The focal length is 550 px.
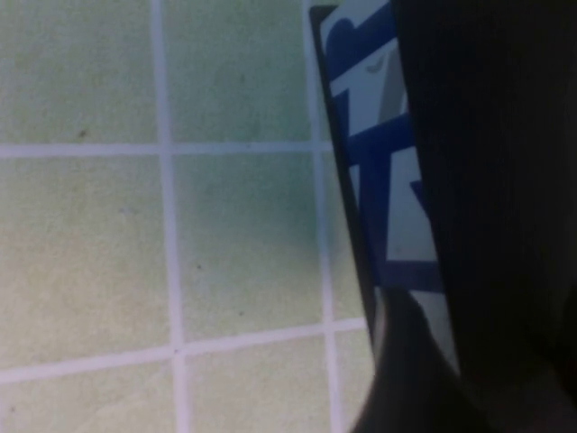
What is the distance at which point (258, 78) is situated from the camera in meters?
0.143

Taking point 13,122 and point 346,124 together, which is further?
point 346,124

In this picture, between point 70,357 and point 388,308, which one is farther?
point 70,357

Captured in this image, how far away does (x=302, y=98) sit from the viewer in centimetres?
14.7

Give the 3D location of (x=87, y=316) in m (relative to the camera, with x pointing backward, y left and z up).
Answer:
(-0.126, 0.046, -0.020)

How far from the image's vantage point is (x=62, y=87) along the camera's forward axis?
12.6 cm

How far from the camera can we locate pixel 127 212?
130mm

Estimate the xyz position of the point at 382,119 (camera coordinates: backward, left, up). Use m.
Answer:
(-0.129, -0.023, 0.026)

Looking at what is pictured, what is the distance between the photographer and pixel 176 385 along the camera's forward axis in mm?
132

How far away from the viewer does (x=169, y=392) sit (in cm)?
13.2

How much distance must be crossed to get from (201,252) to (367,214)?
4.3cm

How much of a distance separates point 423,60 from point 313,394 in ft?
0.286

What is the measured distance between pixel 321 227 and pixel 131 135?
54 millimetres

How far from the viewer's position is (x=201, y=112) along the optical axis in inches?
5.42

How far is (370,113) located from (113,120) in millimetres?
61

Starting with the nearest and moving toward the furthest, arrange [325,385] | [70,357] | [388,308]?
[388,308]
[70,357]
[325,385]

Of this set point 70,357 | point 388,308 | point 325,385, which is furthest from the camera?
point 325,385

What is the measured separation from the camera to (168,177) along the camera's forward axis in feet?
0.439

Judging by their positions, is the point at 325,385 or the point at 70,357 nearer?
the point at 70,357

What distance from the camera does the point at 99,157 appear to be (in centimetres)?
12.9

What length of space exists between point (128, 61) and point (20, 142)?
3.1cm

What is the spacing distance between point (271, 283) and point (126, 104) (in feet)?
0.186

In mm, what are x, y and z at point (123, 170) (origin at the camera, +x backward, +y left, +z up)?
(-130, 39, 14)
